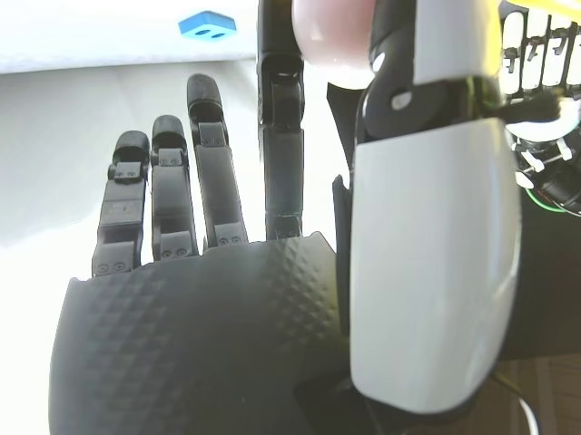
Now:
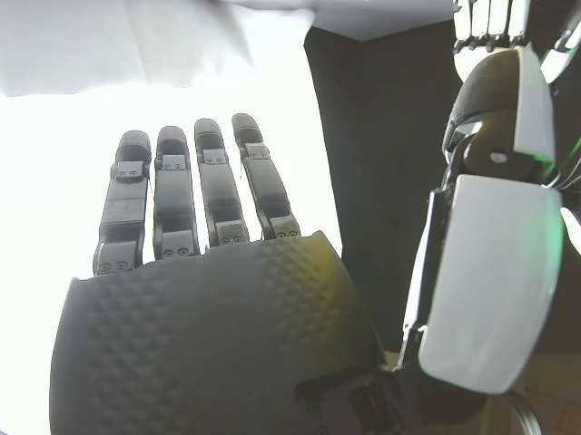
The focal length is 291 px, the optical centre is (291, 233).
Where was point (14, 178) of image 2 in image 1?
[13, 340]
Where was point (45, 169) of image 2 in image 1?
[47, 318]
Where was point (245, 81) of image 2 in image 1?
[249, 144]
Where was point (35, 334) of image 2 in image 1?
out of view
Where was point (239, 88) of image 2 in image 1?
[244, 154]
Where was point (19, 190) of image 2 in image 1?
[23, 352]
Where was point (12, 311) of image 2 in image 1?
out of view
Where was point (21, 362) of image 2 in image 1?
out of view
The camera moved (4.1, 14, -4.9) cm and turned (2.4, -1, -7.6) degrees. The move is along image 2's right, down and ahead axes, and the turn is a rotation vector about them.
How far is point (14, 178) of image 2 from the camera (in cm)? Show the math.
Same point in image 1: (13, 340)
Lens distortion: too large to triangulate
Depth by eye ≈ 30.8 cm
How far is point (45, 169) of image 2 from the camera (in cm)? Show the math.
Same point in image 1: (47, 318)
Lens distortion: too large to triangulate
Depth by eye ≈ 32.6 cm
